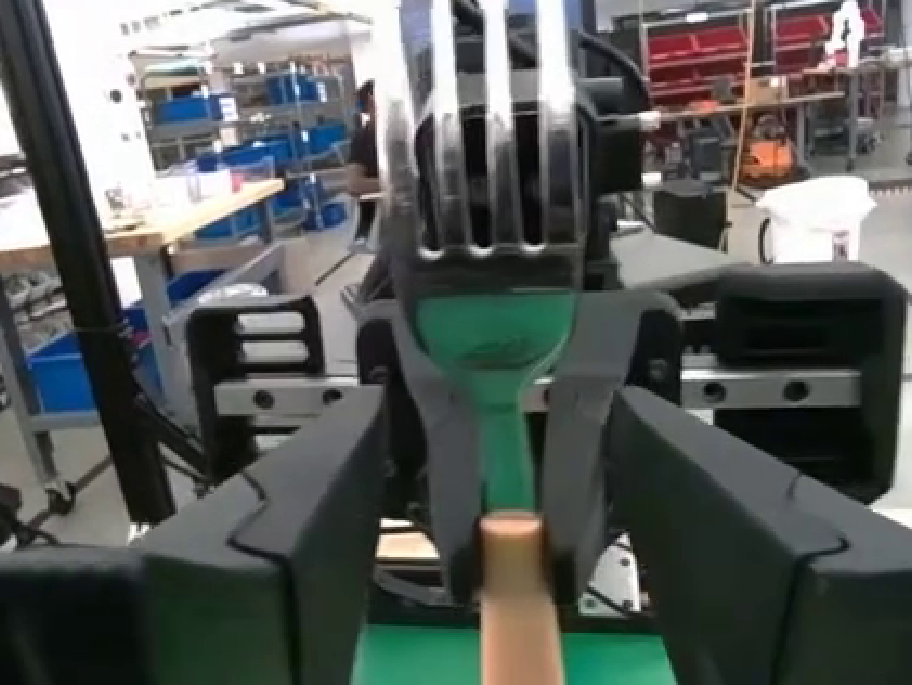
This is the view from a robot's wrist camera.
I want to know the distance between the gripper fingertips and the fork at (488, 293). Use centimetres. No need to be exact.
2 centimetres
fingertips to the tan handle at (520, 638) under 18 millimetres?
nope
